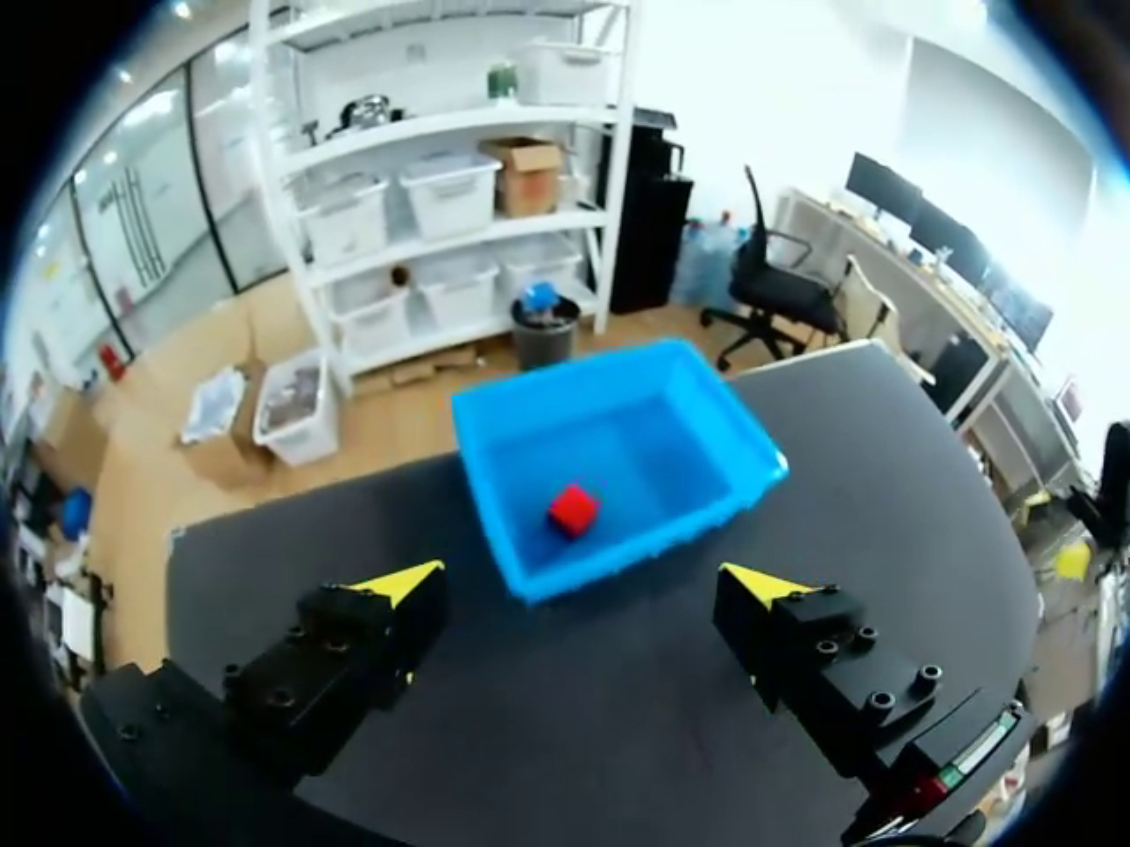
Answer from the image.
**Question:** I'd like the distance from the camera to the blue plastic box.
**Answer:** 36.9 cm

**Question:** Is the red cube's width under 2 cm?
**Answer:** no

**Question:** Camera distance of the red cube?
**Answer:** 27.6 cm

